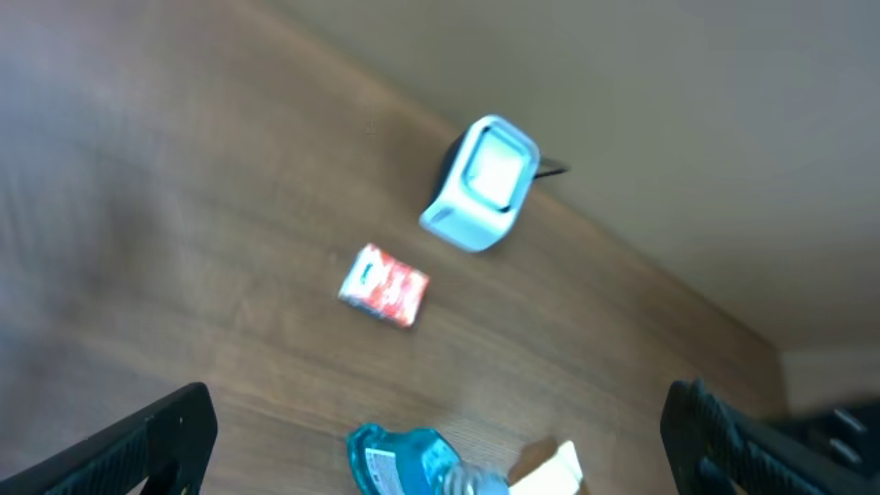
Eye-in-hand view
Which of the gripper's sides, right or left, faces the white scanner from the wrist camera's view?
right
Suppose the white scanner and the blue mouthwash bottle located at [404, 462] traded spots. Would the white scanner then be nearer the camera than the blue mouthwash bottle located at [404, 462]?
yes
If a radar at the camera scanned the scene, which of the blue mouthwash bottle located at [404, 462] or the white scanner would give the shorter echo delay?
the blue mouthwash bottle
